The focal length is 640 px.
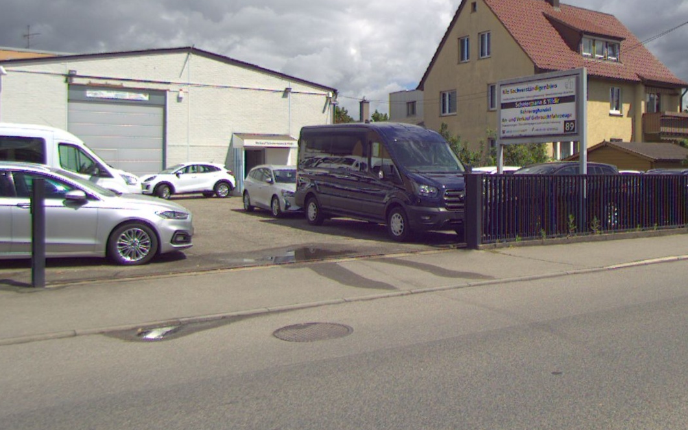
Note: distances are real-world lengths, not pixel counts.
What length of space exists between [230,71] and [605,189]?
21.2 metres

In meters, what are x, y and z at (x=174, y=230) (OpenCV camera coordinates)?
(-2.70, 0.22, 10.57)

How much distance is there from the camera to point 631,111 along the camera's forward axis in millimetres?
34203

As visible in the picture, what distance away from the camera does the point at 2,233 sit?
9.42 metres

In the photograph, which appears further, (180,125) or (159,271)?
(180,125)

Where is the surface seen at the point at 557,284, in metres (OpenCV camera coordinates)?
(2.84, 0.89, 8.34)

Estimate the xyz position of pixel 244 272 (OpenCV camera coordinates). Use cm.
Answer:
(-134, 75, 900)

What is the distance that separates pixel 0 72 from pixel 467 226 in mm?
22088

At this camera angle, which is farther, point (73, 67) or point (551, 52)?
point (551, 52)

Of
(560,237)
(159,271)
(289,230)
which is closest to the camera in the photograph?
(159,271)

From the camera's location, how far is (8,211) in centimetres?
941

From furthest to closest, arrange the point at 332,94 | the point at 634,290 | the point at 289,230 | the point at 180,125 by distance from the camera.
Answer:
the point at 332,94, the point at 180,125, the point at 289,230, the point at 634,290

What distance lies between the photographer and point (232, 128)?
3100cm

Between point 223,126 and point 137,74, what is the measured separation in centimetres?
441

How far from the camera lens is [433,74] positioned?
36.9 metres

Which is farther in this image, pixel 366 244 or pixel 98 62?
pixel 98 62

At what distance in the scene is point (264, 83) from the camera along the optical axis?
3159 cm

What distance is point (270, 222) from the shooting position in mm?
15290

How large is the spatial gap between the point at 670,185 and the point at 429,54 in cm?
2356

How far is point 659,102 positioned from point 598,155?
14.9m

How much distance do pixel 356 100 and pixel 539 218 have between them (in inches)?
1256

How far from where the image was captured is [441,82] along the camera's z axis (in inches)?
1429

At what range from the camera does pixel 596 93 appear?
32.8 meters
